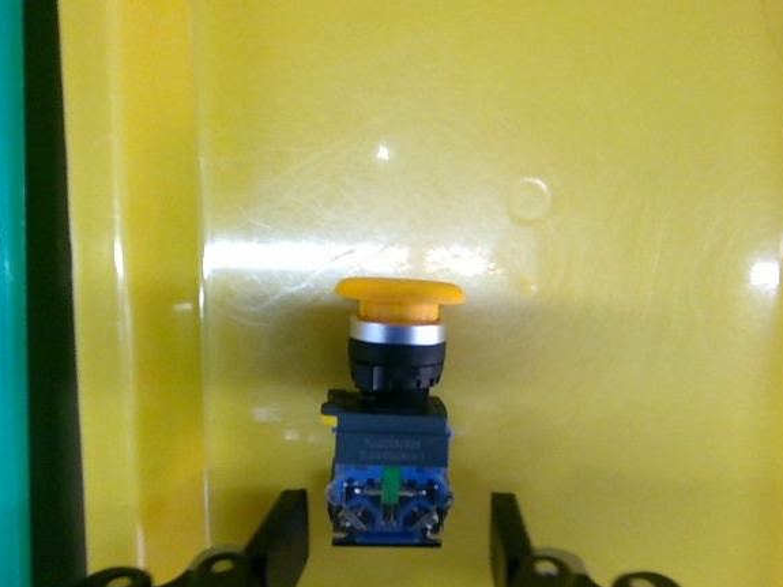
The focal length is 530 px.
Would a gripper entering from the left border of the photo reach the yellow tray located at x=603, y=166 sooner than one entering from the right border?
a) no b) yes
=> a) no
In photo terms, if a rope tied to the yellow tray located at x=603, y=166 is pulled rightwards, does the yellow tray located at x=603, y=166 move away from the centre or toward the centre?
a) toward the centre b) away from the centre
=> b) away from the centre
